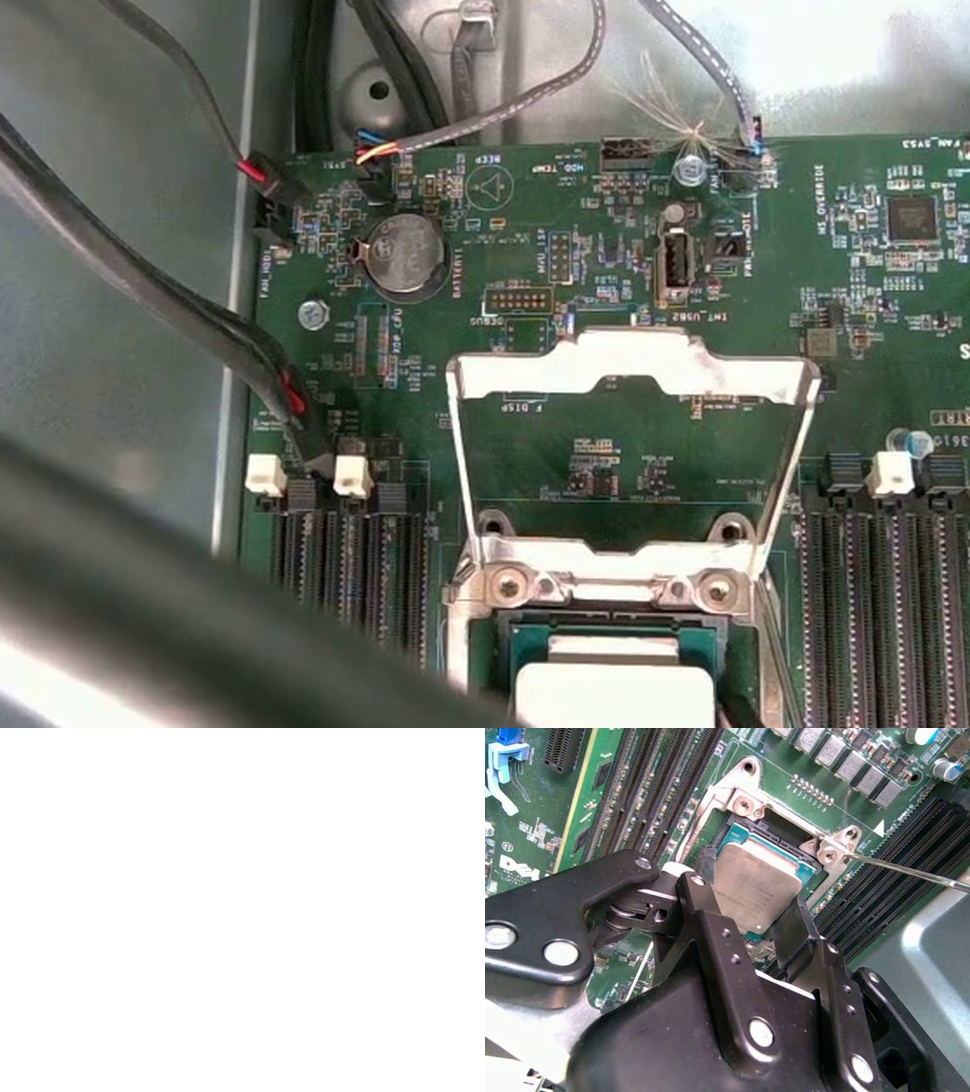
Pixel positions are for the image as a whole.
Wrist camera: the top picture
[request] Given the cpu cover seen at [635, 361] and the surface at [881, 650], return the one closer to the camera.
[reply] The cpu cover seen at [635, 361].
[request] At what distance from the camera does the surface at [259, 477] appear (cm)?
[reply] 15.4 cm.
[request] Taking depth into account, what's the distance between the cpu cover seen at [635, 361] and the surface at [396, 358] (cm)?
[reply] 7.4 cm.
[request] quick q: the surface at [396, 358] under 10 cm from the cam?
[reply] No.
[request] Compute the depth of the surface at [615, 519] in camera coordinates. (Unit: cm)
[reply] 15.9 cm.
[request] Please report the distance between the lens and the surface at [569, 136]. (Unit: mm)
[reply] 190 mm.
